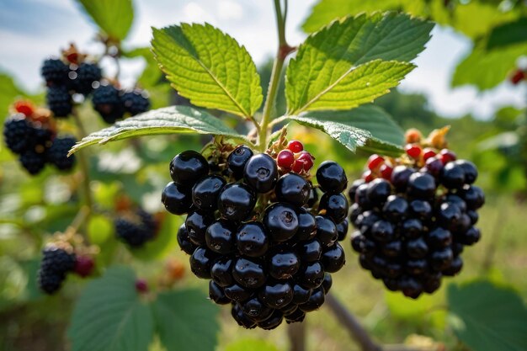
* **width of the blackberry @ (258, 232) in scene (centimetres):** 2.5
* **camera depth of the green leaf @ (161, 126) (centimetres):** 7.5
